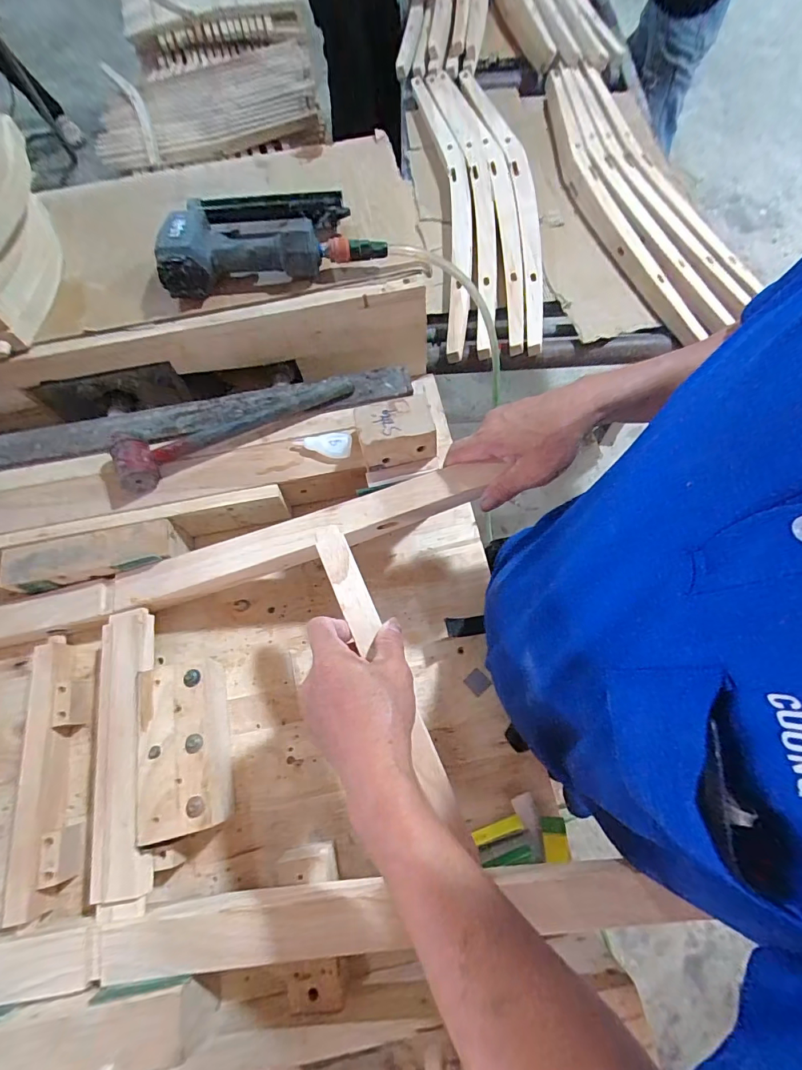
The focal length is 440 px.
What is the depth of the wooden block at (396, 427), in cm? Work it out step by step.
Opposite edges: (359, 443), (435, 426)
Actual size across the view ≈ 8.4 cm
Apparent size = √((435 − 359)² + (443 − 426)²) = 78 px
Depth = focal length × actual size / apparent size = 440 × 8.4 / 78 = 47.4 cm
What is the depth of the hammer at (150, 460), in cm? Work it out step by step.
Opposite edges: (112, 462), (350, 396)
Actual size across the view ≈ 32.5 cm
Apparent size = √((350 − 112)² + (462 − 396)²) = 247 px
Depth = focal length × actual size / apparent size = 440 × 32.5 / 247 = 57.9 cm
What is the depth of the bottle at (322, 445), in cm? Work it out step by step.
Opposite edges: (292, 445), (352, 441)
Actual size across the view ≈ 7.8 cm
Apparent size = √((352 − 292)² + (445 − 441)²) = 60 px
Depth = focal length × actual size / apparent size = 440 × 7.8 / 60 = 57.2 cm
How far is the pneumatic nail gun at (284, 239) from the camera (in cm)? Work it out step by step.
Opposite edges: (161, 284), (385, 242)
Actual size across the view ≈ 30.8 cm
Apparent size = √((385 − 161)² + (284 − 242)²) = 228 px
Depth = focal length × actual size / apparent size = 440 × 30.8 / 228 = 59.4 cm
